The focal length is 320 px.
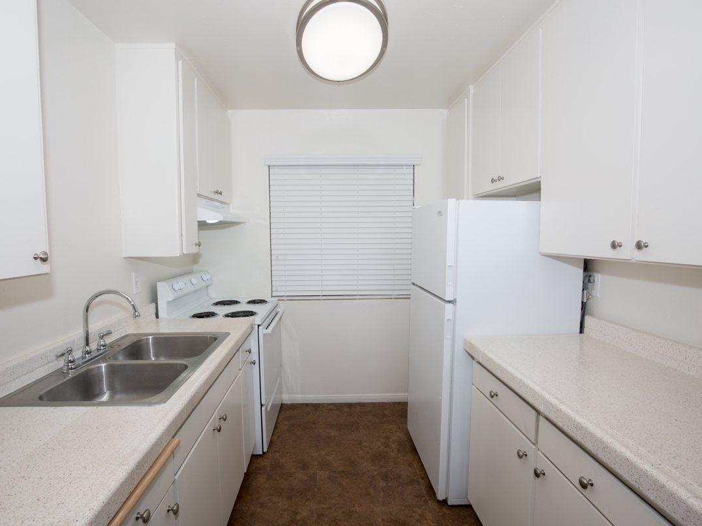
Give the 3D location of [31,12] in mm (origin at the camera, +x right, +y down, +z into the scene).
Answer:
(-899, -705, 878)

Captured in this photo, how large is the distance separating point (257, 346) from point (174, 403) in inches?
41.5

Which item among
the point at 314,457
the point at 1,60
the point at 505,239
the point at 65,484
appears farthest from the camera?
the point at 314,457

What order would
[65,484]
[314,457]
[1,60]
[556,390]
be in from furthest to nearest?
[314,457] > [556,390] > [1,60] > [65,484]

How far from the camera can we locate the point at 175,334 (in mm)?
1650

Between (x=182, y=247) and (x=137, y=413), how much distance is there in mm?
1034

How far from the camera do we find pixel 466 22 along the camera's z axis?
1591 mm

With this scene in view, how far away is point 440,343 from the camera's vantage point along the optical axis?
1.70m

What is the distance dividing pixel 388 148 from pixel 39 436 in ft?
8.76

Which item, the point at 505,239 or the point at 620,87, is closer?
the point at 620,87

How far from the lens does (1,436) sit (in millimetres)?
826

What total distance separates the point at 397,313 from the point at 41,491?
2.44 m

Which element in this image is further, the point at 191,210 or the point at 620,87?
the point at 191,210

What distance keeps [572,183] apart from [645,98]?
357 millimetres

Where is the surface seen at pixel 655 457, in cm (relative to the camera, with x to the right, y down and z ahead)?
(70, 45, 78)

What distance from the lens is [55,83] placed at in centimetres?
133

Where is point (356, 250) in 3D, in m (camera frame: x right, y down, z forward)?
(0.04, -0.11, 2.82)

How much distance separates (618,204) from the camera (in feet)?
3.80

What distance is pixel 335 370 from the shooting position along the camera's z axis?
112 inches

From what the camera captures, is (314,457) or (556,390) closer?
(556,390)

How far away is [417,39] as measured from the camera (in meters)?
1.73

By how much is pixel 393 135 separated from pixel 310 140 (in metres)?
0.70

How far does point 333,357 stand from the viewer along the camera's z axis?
283 centimetres
